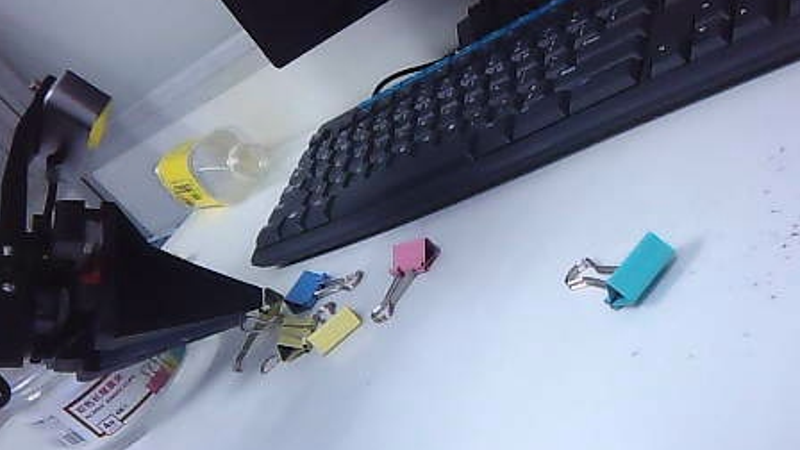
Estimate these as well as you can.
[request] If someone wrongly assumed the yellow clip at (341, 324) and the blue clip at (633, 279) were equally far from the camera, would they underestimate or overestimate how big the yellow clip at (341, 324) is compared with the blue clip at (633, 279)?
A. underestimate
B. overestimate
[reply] A
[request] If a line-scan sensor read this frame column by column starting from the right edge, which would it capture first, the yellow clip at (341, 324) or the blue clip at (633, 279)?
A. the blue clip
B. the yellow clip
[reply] A
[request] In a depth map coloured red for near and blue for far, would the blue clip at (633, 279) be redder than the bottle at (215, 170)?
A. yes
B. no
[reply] A
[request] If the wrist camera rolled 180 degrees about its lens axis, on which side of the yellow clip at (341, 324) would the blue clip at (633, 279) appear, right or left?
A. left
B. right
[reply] A
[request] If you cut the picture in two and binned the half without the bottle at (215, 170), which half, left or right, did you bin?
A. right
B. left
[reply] A
